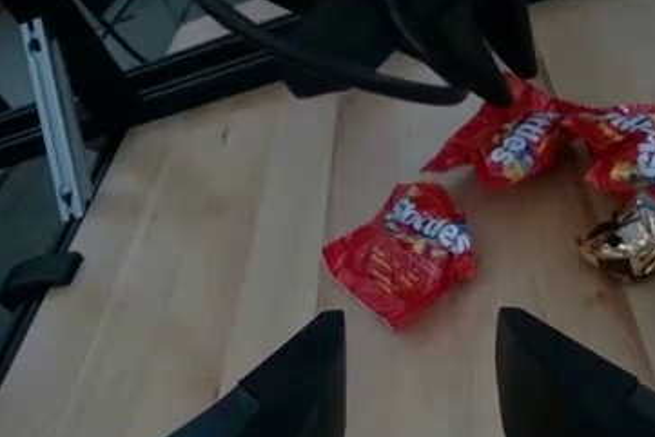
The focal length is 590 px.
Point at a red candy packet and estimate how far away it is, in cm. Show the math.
Location: (396, 262)
Edges: (349, 293), (459, 212)
Size in the image = √((459 − 349)² + (293 − 212)²) = 137 px
Real size ≈ 6.5 cm
Depth = focal length × real size / size in the image = 590 × 6.5 / 137 = 28.0 cm
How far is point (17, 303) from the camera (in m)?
0.388
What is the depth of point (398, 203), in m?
0.300
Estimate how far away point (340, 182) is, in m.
0.354
